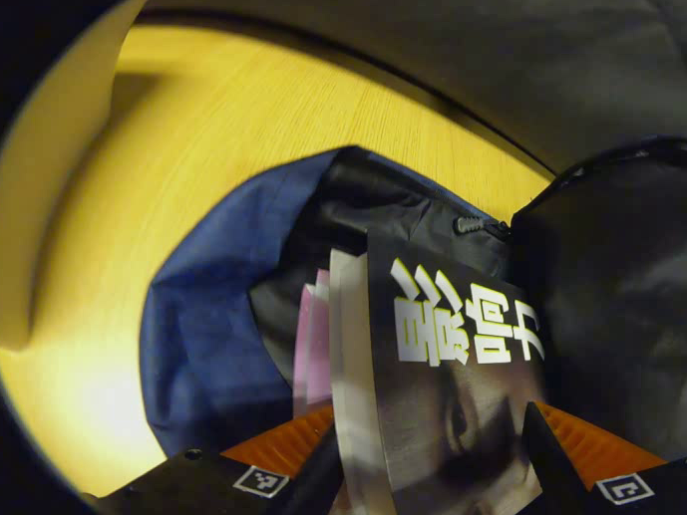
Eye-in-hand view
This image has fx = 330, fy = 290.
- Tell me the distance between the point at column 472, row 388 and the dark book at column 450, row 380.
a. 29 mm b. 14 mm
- b
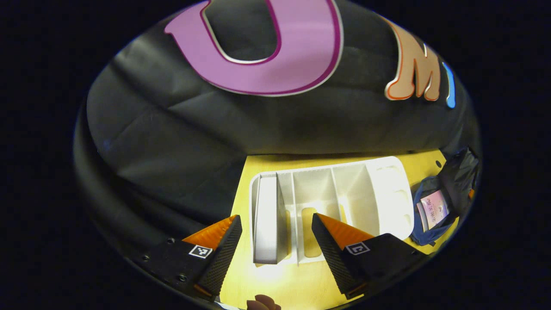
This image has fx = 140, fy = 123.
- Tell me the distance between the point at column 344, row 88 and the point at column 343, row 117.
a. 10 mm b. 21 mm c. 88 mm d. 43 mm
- c
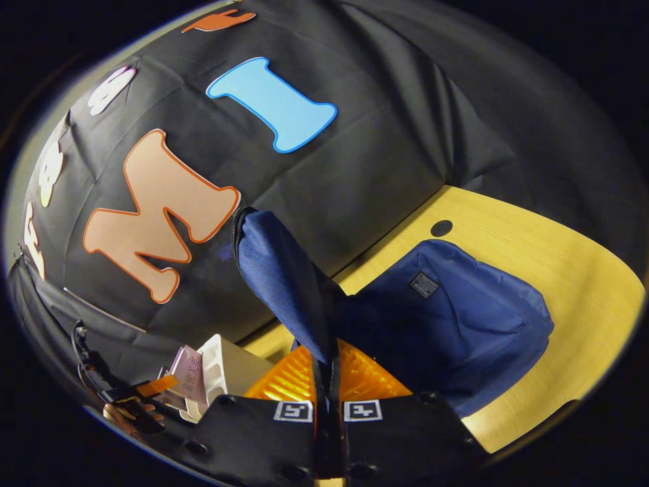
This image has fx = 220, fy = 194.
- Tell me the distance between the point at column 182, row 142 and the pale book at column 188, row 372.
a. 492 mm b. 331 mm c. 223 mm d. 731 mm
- a
